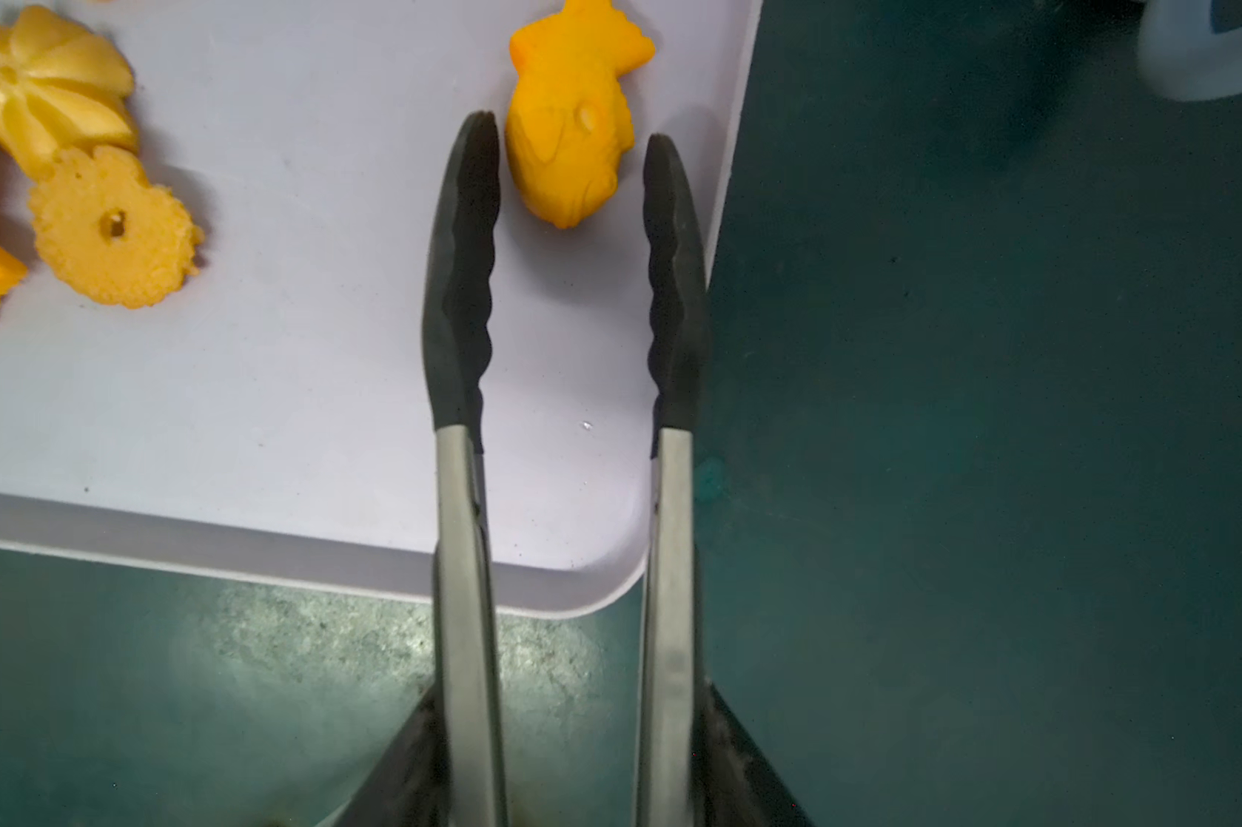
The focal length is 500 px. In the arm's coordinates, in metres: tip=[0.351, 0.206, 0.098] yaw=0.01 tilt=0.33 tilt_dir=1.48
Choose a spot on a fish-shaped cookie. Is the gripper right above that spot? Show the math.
Fish-shaped cookie: at (568, 132)
Going straight down, the gripper lands at: (559, 553)
Error right in the picture ≈ 0.001 m
Error up in the picture ≈ 0.122 m
Picture right, in the arm's axes = (cos(yaw), sin(yaw)) = (cos(0.01), sin(0.01)) = (1.000, 0.010)
Picture up, in the arm's axes = (-sin(yaw), cos(yaw)) = (-0.010, 1.000)
Move = error right × picture right + error up × picture up = 0.001 × (1.000, 0.010) + 0.122 × (-0.010, 1.000) = (0.000, 0.122) m
New position = tip + move = (0.351, 0.206) + (0.000, 0.122) = (0.351, 0.328) m
Distance to move = √(0.000² + 0.122²) = 0.122 m
Lined up (within 0.02 m)? 0.122 ≥ 0.02, so no
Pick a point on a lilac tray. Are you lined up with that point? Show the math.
Lilac tray: at (297, 399)
Going straight down, the gripper lands at: (559, 553)
Error right in the picture ≈ -0.087 m
Error up in the picture ≈ 0.052 m
Picture right, in the arm's axes = (cos(yaw), sin(yaw)) = (cos(0.01), sin(0.01)) = (1.000, 0.010)
Picture up, in the arm's axes = (-sin(yaw), cos(yaw)) = (-0.010, 1.000)
Move = error right × picture right + error up × picture up = -0.087 × (1.000, 0.010) + 0.052 × (-0.010, 1.000) = (-0.088, 0.051) m
New position = tip + move = (0.351, 0.206) + (-0.088, 0.051) = (0.263, 0.257) m
Distance to move = √((-0.088)² + 0.051²) = 0.102 m
Lined up (within 0.02 m)? 0.102 ≥ 0.02, so no
